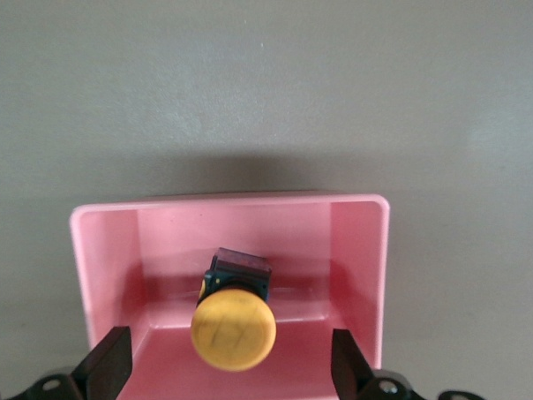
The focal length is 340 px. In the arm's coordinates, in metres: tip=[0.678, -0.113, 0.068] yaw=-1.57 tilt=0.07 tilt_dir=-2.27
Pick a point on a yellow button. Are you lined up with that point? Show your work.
Yellow button: at (234, 326)
Spot straight below the gripper: (234, 337)
Gap right in the picture ≈ 0.000 m
Gap up in the picture ≈ 0.011 m
Picture right, in the arm's axes = (cos(yaw), sin(yaw)) = (cos(-1.57), sin(-1.57)) = (0.001, -1.000)
Picture up, in the arm's axes = (-sin(yaw), cos(yaw)) = (1.000, 0.001)
Move = gap right · picture right + gap up · picture up = 0.000 · (0.001, -1.000) + 0.011 · (1.000, 0.001) = (0.011, 0.000) m
Goal = tip + move = (0.678, -0.113) + (0.011, 0.000) = (0.689, -0.113) m
Length of the move = √(0.011² + 0.000²) = 0.011 m
Lined up (within 0.02 m)? 0.011 < 0.02, so yes
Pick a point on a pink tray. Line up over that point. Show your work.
Pink tray: at (144, 253)
Spot straight below the gripper: (234, 337)
Gap right in the picture ≈ -0.059 m
Gap up in the picture ≈ 0.023 m
Picture right, in the arm's axes = (cos(yaw), sin(yaw)) = (cos(-1.57), sin(-1.57)) = (0.001, -1.000)
Picture up, in the arm's axes = (-sin(yaw), cos(yaw)) = (1.000, 0.001)
Move = gap right · picture right + gap up · picture up = -0.059 · (0.001, -1.000) + 0.023 · (1.000, 0.001) = (0.023, 0.059) m
Goal = tip + move = (0.678, -0.113) + (0.023, 0.059) = (0.701, -0.054) m
Length of the move = √(0.023² + 0.059²) = 0.063 m
Lined up to begin with (within 0.02 m)? 0.063 ≥ 0.02, so no
